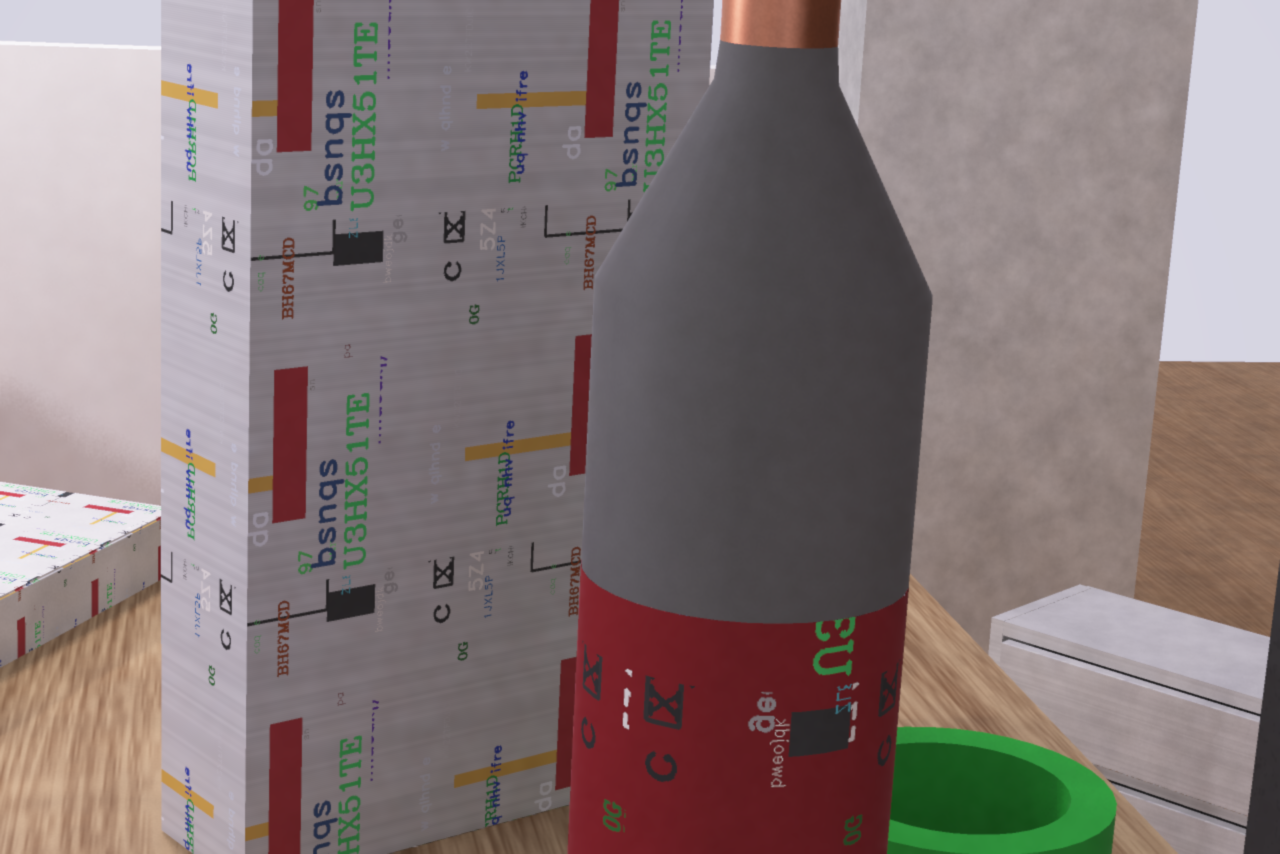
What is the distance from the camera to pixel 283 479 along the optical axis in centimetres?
73.1

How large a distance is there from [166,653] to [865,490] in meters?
0.307

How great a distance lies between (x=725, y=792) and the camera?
58.5 centimetres

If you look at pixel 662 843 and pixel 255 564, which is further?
pixel 255 564

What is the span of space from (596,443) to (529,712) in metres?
0.248

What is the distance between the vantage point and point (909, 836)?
2.339 ft

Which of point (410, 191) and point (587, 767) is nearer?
point (587, 767)

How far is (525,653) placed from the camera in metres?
0.811

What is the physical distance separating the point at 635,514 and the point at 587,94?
23.6 cm

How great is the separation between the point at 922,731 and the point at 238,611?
0.789ft

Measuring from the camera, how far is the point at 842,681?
1.919 ft

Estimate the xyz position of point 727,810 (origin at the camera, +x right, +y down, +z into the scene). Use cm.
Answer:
(2.2, 9.8, 58.6)

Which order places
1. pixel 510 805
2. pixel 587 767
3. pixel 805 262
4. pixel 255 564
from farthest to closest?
pixel 510 805
pixel 255 564
pixel 587 767
pixel 805 262

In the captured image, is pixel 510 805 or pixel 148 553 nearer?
pixel 510 805

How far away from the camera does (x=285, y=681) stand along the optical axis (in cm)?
74.9

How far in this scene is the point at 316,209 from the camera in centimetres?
71.7

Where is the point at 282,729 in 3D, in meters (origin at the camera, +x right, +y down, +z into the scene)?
(-0.117, 0.099, 0.752)

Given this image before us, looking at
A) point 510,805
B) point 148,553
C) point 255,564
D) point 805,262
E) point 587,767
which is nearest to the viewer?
point 805,262

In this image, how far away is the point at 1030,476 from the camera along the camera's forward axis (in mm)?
3378

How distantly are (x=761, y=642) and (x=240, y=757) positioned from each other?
0.243 metres

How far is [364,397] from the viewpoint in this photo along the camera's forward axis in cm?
74.4

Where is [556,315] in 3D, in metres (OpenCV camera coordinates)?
(-0.029, -0.038, 0.786)

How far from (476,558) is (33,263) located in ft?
2.377
